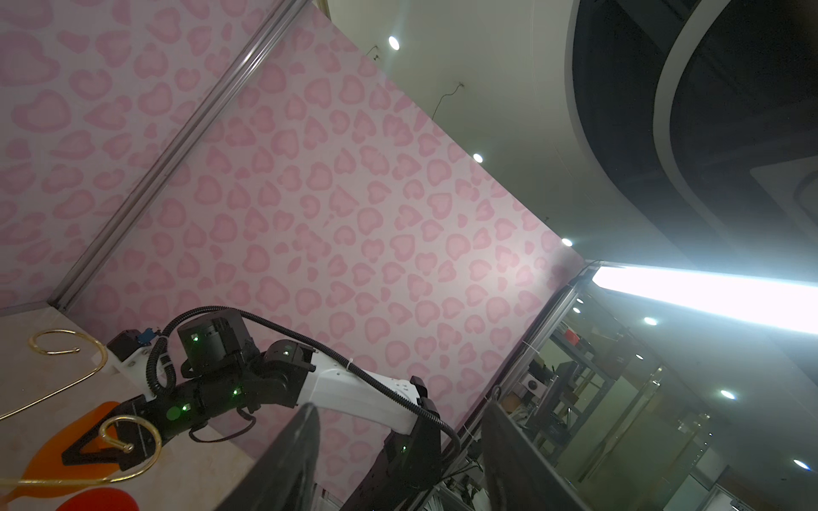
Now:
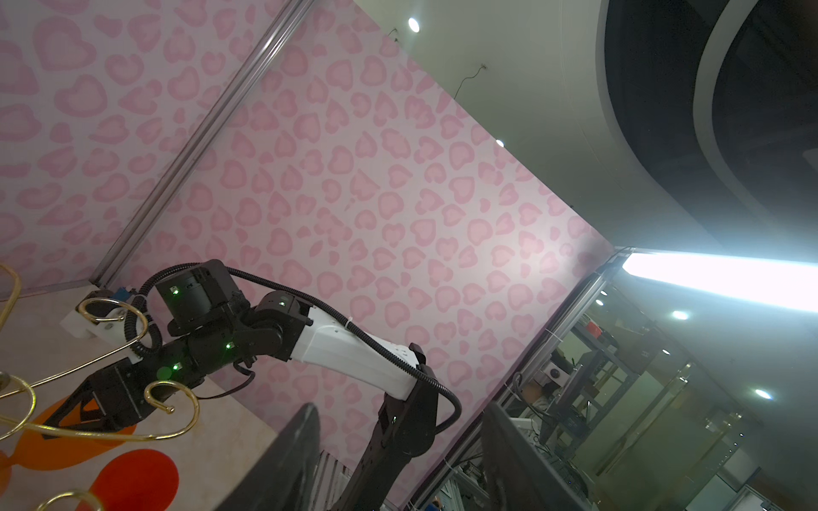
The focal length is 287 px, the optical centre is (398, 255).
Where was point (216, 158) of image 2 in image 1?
[189, 173]
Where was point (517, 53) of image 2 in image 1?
[493, 73]
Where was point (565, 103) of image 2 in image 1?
[538, 121]
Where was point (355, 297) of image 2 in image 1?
[334, 313]
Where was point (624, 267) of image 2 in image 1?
[594, 280]
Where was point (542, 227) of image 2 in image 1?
[517, 242]
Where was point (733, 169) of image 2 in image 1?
[691, 185]
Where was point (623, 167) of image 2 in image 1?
[593, 181]
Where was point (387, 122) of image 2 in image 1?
[366, 139]
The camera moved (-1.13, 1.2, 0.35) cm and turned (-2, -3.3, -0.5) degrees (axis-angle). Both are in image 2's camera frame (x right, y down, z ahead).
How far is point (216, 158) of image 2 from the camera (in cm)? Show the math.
In image 1: (189, 173)
Lens distortion: small
With the camera's turn undone = (189, 173) rotated by (2, 3.3, 0.5) degrees = (212, 164)
Parallax in y = 164 - 158 = 6 px, too small to triangulate
Depth by eye: about 74.8 cm
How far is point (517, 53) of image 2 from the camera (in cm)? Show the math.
In image 1: (493, 73)
Lens distortion: small, but non-square pixels can throw off triangulation
Depth by eye: about 195.3 cm
